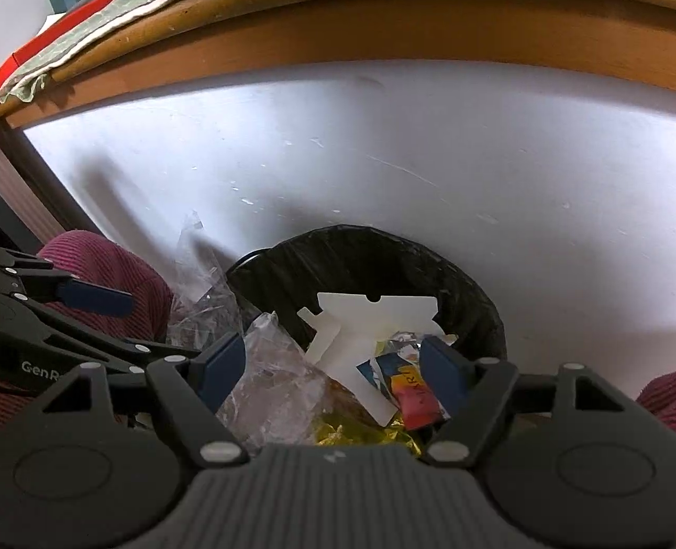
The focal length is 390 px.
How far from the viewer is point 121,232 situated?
2.530 feet

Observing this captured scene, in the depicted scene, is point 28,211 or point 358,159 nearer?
point 358,159

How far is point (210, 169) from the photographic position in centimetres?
40.4

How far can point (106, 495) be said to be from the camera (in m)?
0.042

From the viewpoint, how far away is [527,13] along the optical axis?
0.128 metres

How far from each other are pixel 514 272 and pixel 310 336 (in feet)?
0.695

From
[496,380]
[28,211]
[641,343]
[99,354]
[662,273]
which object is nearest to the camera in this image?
[496,380]

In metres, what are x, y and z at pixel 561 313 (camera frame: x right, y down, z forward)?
(0.204, 0.038, 0.315)

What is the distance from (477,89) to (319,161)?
153 millimetres

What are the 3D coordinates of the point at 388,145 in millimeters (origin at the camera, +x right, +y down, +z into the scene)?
(36, -92, 267)

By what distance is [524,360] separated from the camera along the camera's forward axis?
0.403 metres

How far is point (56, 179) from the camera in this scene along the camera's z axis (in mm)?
719

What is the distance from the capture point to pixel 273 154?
33.6 centimetres

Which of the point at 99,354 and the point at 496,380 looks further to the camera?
the point at 99,354

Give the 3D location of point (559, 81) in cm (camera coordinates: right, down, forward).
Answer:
(12.2, -10.3, 16.8)

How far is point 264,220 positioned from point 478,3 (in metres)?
0.341

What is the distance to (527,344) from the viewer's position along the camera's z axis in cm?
37.6

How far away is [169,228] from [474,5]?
0.582m

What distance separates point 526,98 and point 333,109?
0.448 ft

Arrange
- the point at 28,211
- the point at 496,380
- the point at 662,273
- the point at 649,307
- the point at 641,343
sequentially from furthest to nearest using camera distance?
the point at 28,211 → the point at 641,343 → the point at 649,307 → the point at 662,273 → the point at 496,380

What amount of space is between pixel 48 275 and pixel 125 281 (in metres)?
0.221

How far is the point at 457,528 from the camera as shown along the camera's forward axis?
0.041 meters

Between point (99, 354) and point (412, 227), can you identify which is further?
point (412, 227)
